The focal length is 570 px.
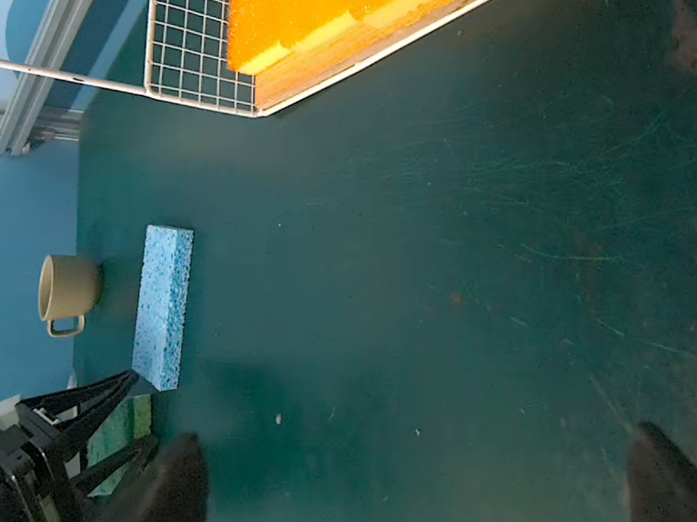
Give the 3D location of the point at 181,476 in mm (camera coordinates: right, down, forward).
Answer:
(-25, 30, 98)

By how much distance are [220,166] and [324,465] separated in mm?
231

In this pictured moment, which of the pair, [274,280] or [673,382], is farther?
[274,280]

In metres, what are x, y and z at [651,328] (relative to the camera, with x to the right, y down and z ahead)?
(0.101, 0.020, 0.186)

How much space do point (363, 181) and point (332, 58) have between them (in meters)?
0.068

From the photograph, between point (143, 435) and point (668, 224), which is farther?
point (143, 435)

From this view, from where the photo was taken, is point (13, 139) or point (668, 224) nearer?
point (668, 224)

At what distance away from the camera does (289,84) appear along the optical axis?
35.1 centimetres

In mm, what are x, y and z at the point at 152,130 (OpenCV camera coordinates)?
(-201, -131, 597)

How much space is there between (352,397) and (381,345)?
0.035 meters

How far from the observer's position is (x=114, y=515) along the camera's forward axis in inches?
3.34

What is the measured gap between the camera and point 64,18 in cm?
61.2

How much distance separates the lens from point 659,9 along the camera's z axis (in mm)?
177

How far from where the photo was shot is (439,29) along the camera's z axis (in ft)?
0.862

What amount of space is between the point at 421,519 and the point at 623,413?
11.4 centimetres

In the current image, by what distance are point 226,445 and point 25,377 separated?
506mm

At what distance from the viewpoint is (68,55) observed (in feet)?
2.283

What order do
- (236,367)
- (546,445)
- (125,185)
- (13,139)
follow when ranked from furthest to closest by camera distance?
(13,139), (125,185), (236,367), (546,445)

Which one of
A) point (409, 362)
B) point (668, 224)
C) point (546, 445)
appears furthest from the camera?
point (409, 362)

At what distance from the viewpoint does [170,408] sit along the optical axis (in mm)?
519

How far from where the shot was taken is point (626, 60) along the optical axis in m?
0.187

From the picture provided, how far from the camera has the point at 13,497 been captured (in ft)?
1.341

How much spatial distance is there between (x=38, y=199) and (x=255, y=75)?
612 millimetres
